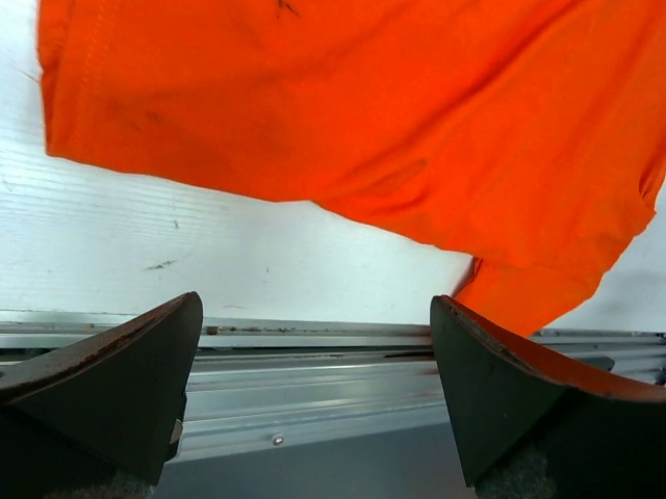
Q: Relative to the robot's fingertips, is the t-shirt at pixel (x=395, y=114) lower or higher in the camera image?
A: Higher.
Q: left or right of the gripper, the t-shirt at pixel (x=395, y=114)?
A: Right.
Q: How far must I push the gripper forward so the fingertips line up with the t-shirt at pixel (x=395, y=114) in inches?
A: 6.9 inches.
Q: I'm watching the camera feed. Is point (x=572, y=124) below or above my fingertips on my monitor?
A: Above.
